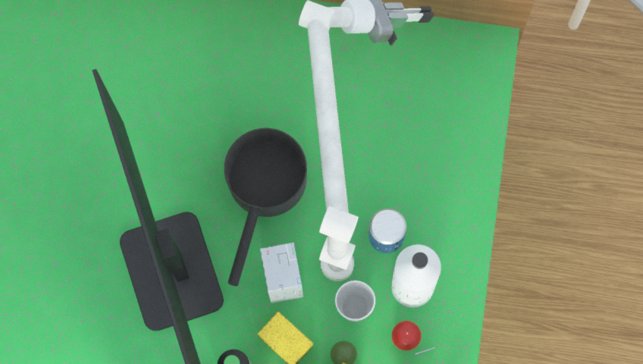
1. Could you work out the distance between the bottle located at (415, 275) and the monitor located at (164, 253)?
48 cm.
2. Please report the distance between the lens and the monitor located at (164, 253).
302 cm.
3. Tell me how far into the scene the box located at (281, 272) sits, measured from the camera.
313 cm.
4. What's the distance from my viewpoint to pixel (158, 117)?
337 cm.
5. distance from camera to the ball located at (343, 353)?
320 cm.
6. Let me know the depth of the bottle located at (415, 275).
301 cm.
